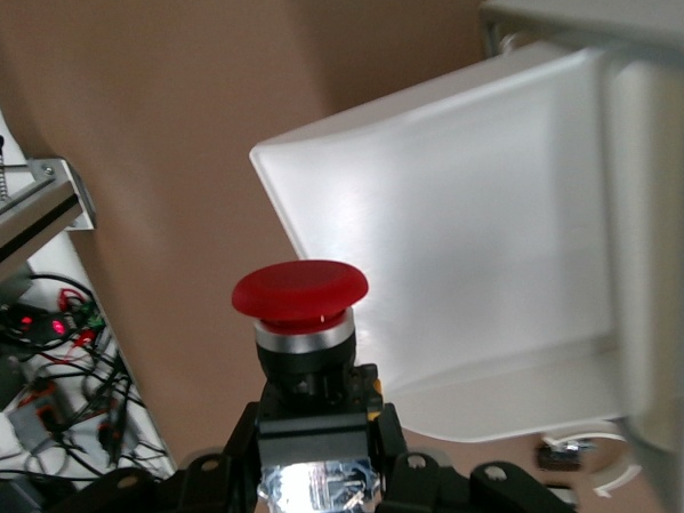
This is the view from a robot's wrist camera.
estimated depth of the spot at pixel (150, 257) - 20 inches
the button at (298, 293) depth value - 5 inches
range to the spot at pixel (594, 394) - 13 inches
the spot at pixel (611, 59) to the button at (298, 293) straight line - 6 inches
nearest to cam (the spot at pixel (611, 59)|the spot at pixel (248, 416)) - the spot at pixel (248, 416)
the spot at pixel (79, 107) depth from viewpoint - 16 inches
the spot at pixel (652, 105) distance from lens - 6 inches
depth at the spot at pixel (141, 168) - 17 inches
